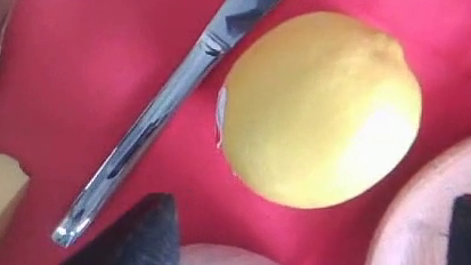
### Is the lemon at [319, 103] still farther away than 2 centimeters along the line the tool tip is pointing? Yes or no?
Yes

